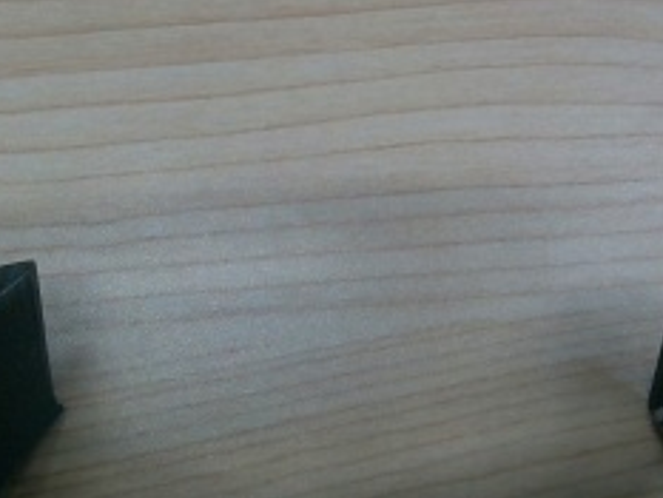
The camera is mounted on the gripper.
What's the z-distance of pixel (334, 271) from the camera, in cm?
10.5 cm
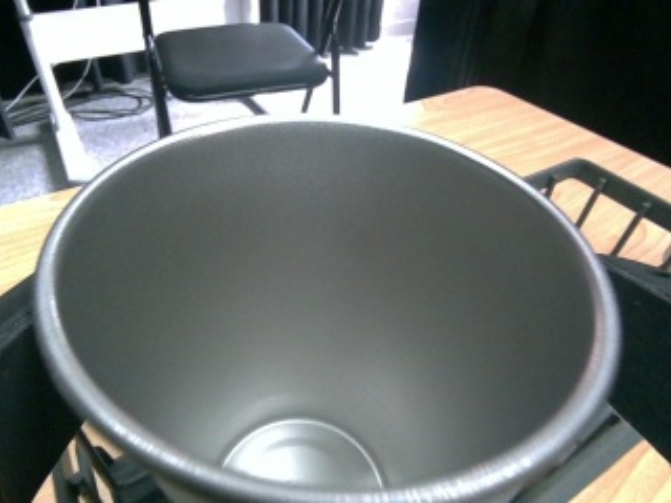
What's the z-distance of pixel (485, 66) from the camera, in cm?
139.6 cm
